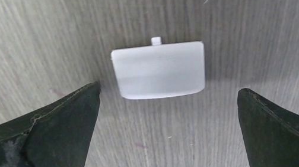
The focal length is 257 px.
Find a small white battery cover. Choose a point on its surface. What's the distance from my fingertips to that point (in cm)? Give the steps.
Where the fingertips would meet: at (166, 90), depth ≈ 14.9 cm
Small white battery cover: at (158, 70), depth ≈ 14.6 cm
Ahead = object depth - fingertip depth = 14.6 - 14.9 = -0.3 cm
Right of the fingertips ≈ -0.5 cm
Down from the fingertips ≈ -1.2 cm
Straight-line distance = sqrt(ahead^2 + right^2 + down^2) = sqrt((-0.3)^2 + (-0.5)^2 + (-1.2)^2) = 1.3 cm
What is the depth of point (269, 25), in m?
0.134
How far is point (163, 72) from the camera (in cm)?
14.7
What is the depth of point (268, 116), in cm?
10.0
